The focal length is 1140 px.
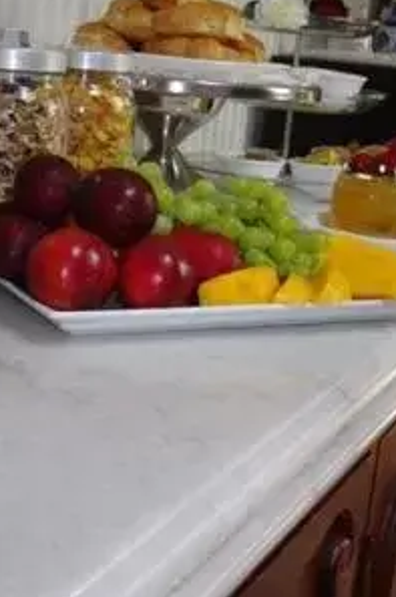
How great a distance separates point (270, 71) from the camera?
1.28 meters

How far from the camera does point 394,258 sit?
101 cm

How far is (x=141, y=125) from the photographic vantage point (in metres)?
1.40

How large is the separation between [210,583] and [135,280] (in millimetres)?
360

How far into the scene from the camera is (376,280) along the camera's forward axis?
0.98 m

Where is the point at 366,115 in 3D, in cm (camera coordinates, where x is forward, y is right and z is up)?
(200, 30, 32)

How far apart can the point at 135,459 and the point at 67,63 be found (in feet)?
1.80

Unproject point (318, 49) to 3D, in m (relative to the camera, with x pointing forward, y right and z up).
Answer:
(2.17, 0.23, 0.48)

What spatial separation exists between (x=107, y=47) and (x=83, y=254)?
49cm

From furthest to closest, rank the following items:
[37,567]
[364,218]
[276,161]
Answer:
[276,161]
[364,218]
[37,567]

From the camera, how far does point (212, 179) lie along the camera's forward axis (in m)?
1.54

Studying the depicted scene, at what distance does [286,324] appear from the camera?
0.91 m

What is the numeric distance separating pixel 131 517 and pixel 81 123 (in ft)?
2.09

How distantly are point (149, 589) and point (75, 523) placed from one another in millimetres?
47

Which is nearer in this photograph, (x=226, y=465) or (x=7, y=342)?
(x=226, y=465)

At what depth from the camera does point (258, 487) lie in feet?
2.02

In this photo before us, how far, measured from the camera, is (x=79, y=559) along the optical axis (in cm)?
50

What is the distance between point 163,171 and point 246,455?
742 mm

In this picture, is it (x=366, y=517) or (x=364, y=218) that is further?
(x=364, y=218)

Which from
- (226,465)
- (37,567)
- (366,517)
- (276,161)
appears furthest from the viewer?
(276,161)

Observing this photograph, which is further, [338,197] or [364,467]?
[338,197]

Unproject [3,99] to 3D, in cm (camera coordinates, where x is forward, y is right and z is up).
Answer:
(99, -17, 18)

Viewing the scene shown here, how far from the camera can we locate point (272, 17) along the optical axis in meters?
1.66
